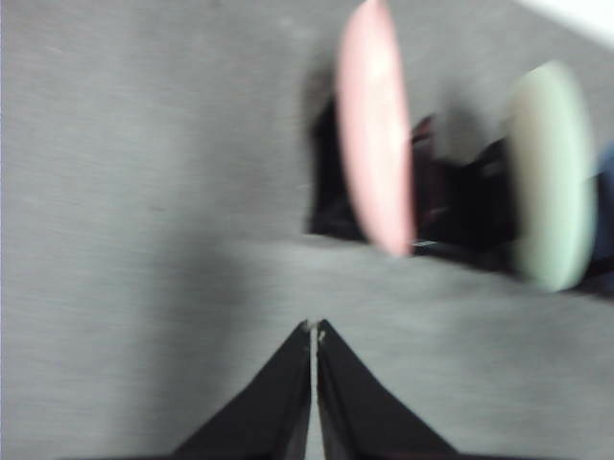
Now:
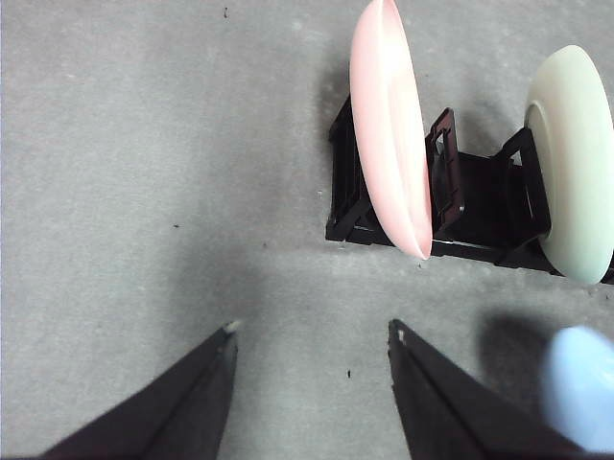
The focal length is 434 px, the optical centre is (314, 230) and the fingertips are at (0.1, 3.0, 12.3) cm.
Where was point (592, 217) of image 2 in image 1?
[557, 226]
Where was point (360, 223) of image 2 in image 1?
[339, 218]
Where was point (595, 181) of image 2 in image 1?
[561, 193]
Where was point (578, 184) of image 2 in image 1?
[545, 194]
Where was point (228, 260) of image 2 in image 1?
[206, 247]
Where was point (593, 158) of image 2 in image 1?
[561, 171]
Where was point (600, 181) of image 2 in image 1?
[566, 193]
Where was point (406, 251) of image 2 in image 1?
[384, 249]
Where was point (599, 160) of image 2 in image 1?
[566, 173]
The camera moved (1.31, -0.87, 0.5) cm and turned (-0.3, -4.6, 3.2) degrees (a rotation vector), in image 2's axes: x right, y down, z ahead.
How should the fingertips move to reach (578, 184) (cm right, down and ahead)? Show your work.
Match in image 1: (545, 194)
Lens distortion: small, but the point shifts too little to triangulate reliably
Depth ~ 29.7 cm
Right of the camera ~ 17.9 cm
Down from the camera ~ -3.1 cm
From the fingertips = (right, down, depth) - fingertips = (17.9, -3.1, 29.7) - (0.1, 3.0, 12.3) = (17.8, -6.1, 17.4) cm
If I closed now, would that point be between the fingertips? no
